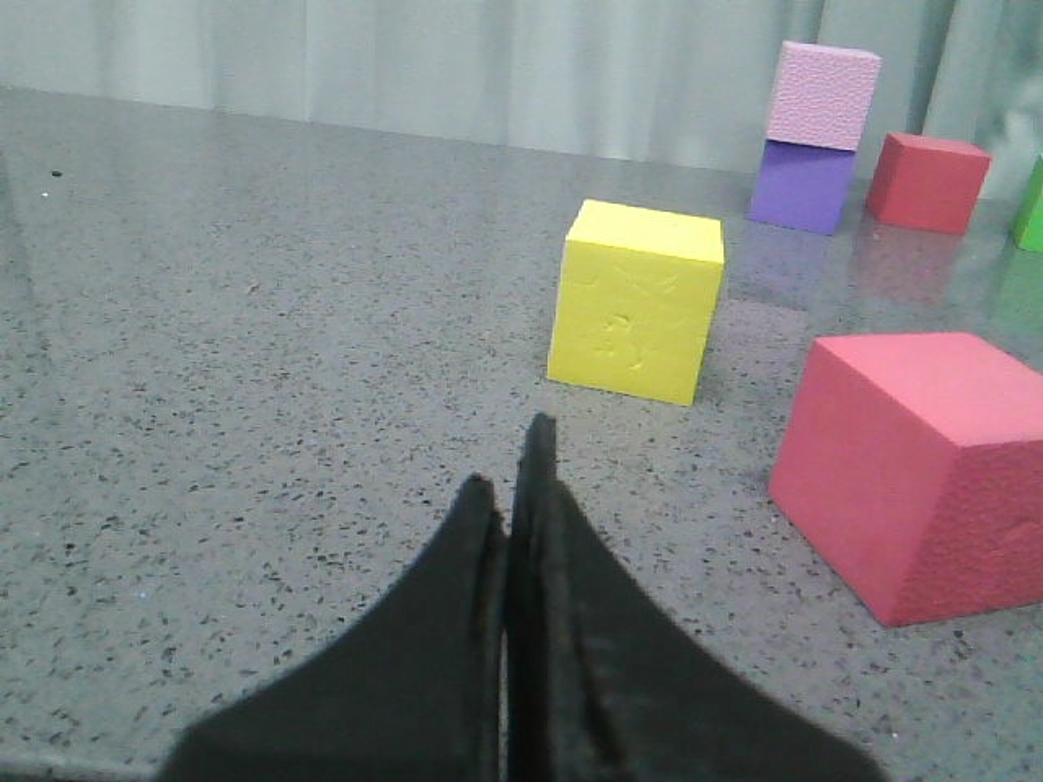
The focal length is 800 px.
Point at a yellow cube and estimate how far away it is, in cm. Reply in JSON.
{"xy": [642, 269], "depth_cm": 30.1}
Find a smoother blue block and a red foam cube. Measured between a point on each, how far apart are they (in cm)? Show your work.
Smoother blue block: pixel (802, 180), depth ≈ 56.2 cm
Red foam cube: pixel (906, 473), depth ≈ 21.1 cm
Offset across the image ≈ 18.0 cm
Depth offset = 56.2 − 21.1 = 35.1 cm
Distance = √(offset across the image² + depth offset²) = √(18.0² + 35.1²) = 39.4 cm
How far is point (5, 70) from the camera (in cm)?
73.0
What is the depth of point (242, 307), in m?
0.361
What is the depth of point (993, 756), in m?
0.185
